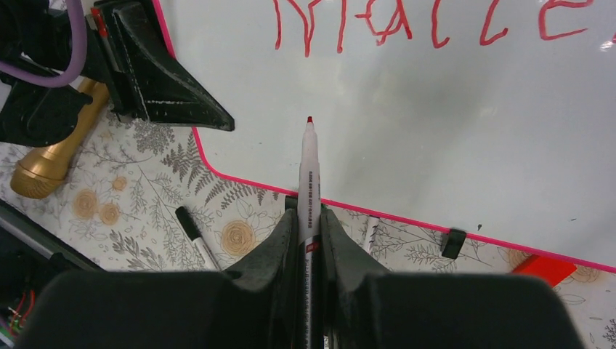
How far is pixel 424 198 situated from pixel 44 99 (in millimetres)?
347

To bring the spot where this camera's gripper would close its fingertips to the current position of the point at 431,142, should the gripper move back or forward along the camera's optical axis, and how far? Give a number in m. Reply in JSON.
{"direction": "forward", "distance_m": 0.080}

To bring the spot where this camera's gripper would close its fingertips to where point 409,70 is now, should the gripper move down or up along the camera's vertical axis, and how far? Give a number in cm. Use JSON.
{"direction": "up", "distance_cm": 8.9}

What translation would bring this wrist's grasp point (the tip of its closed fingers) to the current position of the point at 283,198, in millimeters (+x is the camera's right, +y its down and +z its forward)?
(-29, 4, 193)

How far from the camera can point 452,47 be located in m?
0.187

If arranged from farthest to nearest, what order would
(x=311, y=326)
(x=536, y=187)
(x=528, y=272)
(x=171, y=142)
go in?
1. (x=171, y=142)
2. (x=528, y=272)
3. (x=536, y=187)
4. (x=311, y=326)

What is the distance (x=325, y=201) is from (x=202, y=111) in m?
0.142

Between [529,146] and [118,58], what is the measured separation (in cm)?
30.6

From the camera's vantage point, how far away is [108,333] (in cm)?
3.0

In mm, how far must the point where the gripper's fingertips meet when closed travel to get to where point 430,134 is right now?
126

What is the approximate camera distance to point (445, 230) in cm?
27.1

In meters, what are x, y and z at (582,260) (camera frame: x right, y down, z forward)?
(0.208, 0.063, 0.238)

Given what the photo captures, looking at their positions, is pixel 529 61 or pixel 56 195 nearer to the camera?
pixel 529 61

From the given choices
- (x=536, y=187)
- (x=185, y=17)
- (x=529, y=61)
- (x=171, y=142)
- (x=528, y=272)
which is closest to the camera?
(x=529, y=61)

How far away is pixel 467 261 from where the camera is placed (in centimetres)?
29.5

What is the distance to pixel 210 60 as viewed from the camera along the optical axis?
25.8 centimetres

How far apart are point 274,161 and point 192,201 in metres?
0.131

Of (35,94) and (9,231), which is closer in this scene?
(35,94)

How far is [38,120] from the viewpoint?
28.4cm

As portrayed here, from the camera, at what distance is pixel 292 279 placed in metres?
0.094

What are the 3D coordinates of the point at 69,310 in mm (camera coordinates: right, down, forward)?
(-25, 13, 31)

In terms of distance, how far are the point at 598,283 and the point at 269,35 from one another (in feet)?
1.128

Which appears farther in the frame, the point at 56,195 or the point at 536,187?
the point at 56,195

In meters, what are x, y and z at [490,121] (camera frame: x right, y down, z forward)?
(0.118, -0.037, 0.205)

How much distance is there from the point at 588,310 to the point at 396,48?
28.0cm

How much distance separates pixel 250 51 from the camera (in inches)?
9.42

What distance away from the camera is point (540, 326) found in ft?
0.098
